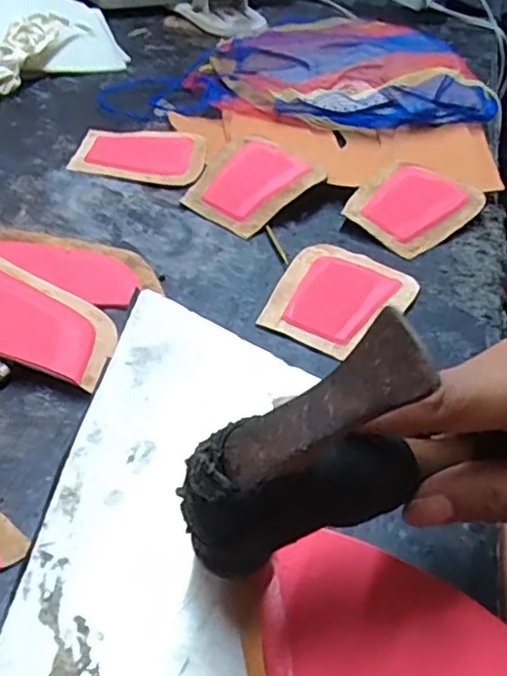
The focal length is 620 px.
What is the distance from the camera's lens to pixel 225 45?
596 millimetres

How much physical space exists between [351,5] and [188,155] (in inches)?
19.58

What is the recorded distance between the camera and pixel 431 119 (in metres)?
0.568

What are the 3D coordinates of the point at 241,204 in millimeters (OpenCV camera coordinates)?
(-9, -98, 453)

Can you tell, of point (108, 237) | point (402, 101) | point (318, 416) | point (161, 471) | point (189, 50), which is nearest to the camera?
point (318, 416)

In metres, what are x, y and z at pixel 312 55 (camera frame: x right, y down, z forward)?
(0.059, -0.285, 0.628)

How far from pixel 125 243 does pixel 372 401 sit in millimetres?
297

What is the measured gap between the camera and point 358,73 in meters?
0.606

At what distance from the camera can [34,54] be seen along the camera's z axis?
1.901 ft

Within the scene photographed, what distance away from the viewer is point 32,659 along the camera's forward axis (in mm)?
207

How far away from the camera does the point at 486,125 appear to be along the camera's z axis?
584 mm

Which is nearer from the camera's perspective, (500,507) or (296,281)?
(500,507)

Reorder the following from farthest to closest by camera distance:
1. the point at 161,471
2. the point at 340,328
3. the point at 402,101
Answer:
the point at 402,101, the point at 340,328, the point at 161,471

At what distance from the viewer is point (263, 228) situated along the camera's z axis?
44.4 cm

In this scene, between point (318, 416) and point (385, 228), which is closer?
point (318, 416)

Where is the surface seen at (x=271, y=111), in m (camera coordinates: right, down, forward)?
(0.017, -0.204, 0.558)

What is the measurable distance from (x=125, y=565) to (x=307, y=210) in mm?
310

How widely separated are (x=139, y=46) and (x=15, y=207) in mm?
334

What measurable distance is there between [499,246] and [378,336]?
335mm

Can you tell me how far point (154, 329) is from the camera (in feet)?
1.081

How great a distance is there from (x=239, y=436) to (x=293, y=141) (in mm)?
396

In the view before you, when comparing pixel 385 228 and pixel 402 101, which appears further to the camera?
pixel 402 101

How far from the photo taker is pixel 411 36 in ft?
2.134
